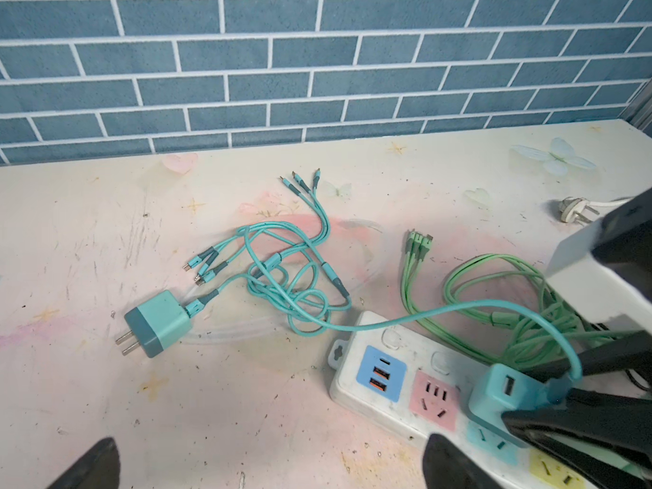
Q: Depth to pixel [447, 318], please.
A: Estimated at 0.350 meters.
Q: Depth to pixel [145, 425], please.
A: Estimated at 0.230 meters.
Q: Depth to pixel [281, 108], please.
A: Estimated at 0.510 meters.
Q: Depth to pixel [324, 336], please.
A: Estimated at 0.311 meters.
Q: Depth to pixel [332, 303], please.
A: Estimated at 0.338 meters.
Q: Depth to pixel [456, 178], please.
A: Estimated at 0.514 meters.
